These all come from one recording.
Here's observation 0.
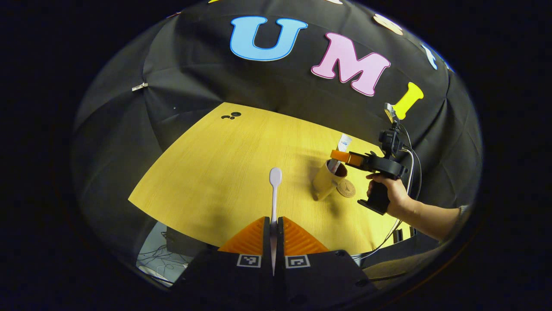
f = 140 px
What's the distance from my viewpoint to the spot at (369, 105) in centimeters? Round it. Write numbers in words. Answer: fifty-four centimetres
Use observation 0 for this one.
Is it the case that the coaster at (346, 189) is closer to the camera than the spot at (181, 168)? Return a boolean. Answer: false
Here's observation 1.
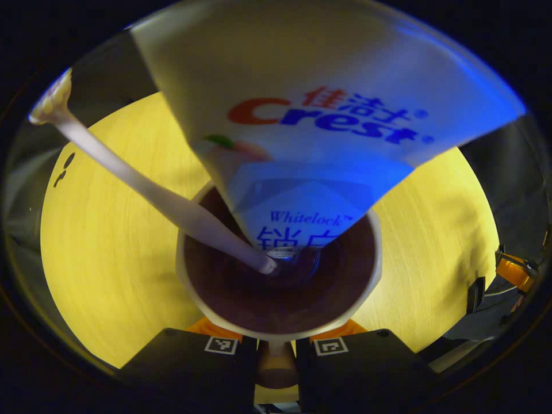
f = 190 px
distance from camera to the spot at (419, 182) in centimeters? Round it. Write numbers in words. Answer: twenty-three centimetres
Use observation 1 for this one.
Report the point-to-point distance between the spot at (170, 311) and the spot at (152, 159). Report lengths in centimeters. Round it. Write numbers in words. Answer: twenty-four centimetres
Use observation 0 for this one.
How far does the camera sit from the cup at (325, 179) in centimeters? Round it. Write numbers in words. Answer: thirty-seven centimetres
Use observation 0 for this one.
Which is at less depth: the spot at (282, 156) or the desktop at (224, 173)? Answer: the desktop at (224, 173)
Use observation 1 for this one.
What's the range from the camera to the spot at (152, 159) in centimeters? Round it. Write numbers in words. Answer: twenty-two centimetres
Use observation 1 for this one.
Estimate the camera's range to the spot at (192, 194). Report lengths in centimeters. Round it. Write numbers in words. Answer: twenty centimetres
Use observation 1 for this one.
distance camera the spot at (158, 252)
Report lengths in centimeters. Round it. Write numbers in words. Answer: eighteen centimetres
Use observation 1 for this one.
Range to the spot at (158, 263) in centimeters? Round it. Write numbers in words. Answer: seventeen centimetres
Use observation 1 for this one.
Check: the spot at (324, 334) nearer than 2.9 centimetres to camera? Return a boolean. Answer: false
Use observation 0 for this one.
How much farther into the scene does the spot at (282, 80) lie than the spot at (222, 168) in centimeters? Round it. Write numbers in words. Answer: fourteen centimetres
